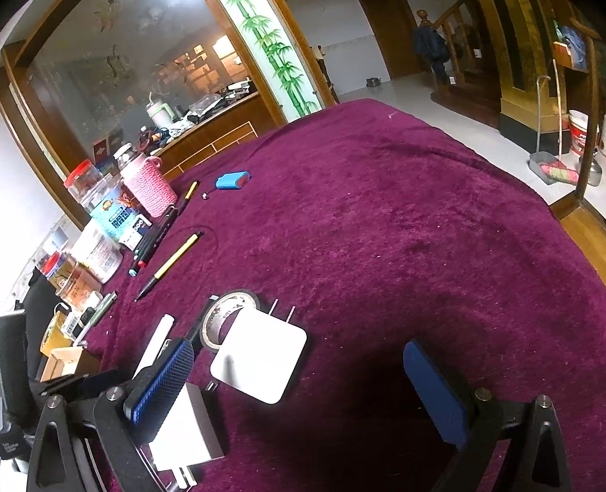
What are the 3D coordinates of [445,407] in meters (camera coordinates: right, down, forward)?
(0.048, 0.053, 0.062)

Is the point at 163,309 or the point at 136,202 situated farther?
the point at 136,202

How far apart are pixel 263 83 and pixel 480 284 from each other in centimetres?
116.9

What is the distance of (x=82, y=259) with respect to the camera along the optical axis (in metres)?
0.359

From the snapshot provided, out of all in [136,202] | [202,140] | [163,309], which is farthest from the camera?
[202,140]

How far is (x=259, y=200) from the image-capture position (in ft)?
1.129

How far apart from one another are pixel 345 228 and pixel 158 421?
206 mm

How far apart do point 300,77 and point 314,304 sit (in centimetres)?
126.5

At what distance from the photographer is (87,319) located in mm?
315

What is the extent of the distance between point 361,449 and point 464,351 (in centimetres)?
7.9

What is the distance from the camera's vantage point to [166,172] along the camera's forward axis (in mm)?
1104

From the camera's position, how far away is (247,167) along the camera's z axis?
468mm

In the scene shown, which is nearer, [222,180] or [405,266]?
[405,266]

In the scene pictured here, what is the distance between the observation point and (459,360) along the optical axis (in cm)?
11.1

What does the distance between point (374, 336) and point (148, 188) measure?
0.516 m

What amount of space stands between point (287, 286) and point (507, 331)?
168mm

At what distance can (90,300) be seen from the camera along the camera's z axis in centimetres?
33.4

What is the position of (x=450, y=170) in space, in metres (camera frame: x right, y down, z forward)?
(0.152, -0.080, 0.222)

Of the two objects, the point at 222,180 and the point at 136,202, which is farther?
the point at 136,202

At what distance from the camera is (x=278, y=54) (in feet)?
3.203

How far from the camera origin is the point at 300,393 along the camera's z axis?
0.137 meters

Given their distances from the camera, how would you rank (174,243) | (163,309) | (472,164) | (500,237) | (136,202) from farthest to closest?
(136,202), (174,243), (163,309), (472,164), (500,237)

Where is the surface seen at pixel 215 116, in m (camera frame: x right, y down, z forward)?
(-0.393, -0.600, 1.002)
